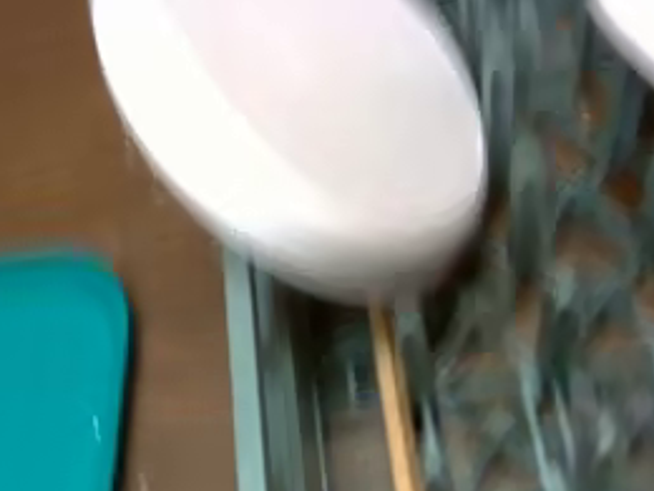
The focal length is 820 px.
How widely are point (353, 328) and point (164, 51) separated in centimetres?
16.3

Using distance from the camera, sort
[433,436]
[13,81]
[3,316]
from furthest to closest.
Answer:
[13,81], [3,316], [433,436]

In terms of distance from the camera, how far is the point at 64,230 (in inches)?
17.84

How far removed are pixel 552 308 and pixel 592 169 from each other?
7.6 centimetres

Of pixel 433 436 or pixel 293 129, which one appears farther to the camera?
pixel 433 436

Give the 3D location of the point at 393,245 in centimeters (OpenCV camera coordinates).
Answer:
(2.2, 0.1, 29.5)

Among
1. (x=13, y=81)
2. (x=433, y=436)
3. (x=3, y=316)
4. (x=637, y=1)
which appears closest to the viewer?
(x=637, y=1)

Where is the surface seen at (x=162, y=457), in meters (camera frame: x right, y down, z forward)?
(-0.078, 0.100, 0.372)

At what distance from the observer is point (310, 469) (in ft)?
1.051

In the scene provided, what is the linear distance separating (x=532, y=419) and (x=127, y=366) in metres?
0.193

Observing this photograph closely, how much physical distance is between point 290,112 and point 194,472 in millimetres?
175

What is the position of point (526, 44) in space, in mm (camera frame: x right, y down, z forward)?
(99, -100, 437)

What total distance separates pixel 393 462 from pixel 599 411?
0.089 m

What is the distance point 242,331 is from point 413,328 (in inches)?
3.16

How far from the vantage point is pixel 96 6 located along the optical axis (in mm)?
283

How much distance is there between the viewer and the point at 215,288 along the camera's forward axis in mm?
415

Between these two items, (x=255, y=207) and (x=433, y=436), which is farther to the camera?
(x=433, y=436)

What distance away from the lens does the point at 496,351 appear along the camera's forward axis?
1.196ft

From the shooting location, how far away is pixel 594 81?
42.7 cm

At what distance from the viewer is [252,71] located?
11.38 inches

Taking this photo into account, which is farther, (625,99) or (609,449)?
(625,99)

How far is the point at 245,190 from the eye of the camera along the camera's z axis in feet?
0.872

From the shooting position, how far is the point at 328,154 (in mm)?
292
